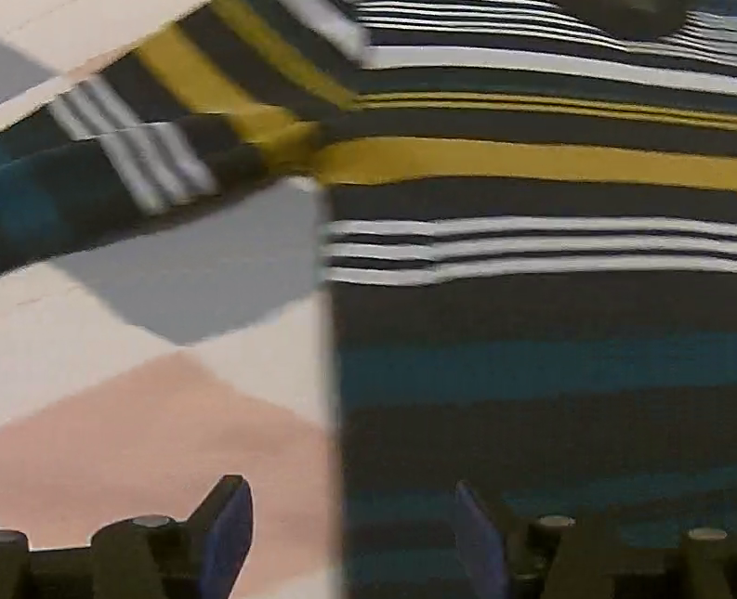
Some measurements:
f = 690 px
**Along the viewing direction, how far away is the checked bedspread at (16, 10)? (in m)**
0.440 meters

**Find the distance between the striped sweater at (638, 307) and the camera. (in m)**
0.344 meters

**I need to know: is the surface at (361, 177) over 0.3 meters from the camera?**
yep

